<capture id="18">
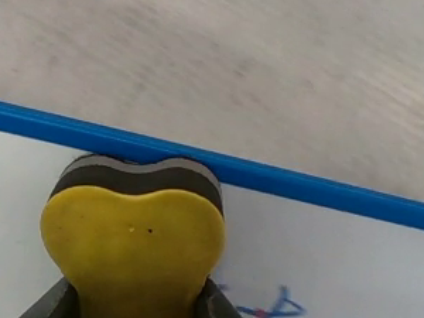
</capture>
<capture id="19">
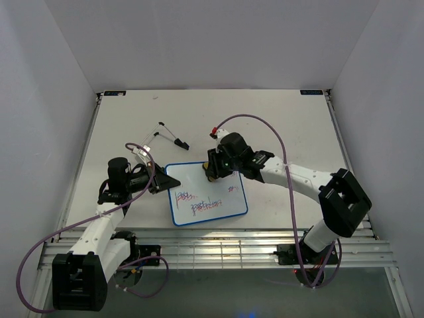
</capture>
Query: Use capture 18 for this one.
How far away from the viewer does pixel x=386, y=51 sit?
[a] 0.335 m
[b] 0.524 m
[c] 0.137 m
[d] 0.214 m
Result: d
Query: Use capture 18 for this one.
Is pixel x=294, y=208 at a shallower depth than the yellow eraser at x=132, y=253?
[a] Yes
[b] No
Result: b
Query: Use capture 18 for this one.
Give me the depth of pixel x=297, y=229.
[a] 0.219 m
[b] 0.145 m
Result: b
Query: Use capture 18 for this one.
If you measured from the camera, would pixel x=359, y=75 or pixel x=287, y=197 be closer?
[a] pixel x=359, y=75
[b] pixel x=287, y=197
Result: b
